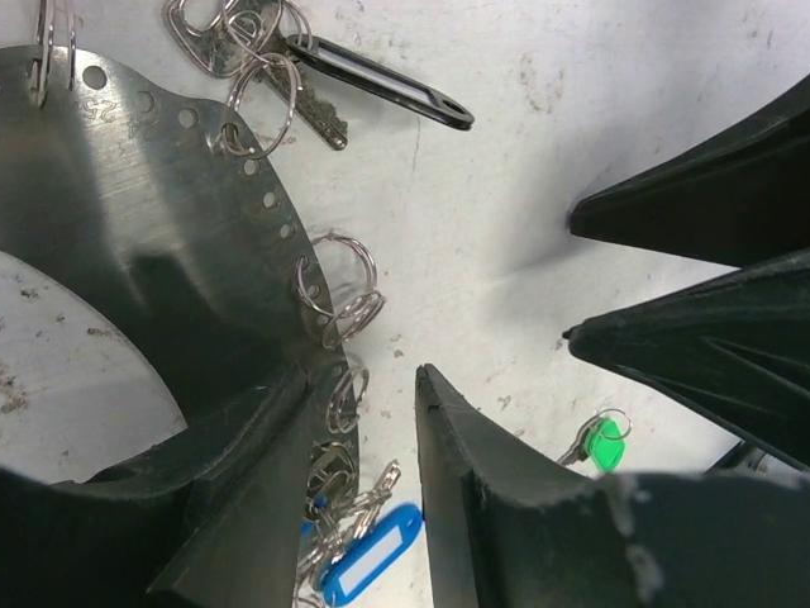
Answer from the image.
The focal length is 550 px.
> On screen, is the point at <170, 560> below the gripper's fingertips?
Yes.
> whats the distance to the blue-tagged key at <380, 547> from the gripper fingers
94mm.
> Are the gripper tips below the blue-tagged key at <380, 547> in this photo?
No.
